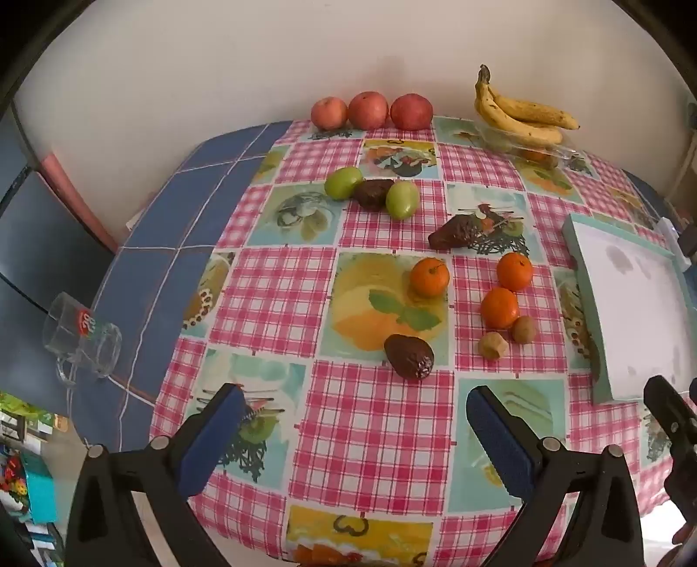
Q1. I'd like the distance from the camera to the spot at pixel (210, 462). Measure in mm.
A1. ~65 millimetres

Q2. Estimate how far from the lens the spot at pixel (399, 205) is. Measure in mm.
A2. ~272 millimetres

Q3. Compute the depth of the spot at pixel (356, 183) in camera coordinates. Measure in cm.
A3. ~30.0 centimetres

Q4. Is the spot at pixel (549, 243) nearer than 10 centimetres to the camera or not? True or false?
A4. false

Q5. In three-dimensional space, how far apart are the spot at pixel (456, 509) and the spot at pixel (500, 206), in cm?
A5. ~34.0 centimetres

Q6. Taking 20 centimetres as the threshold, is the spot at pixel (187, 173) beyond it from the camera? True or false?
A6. true

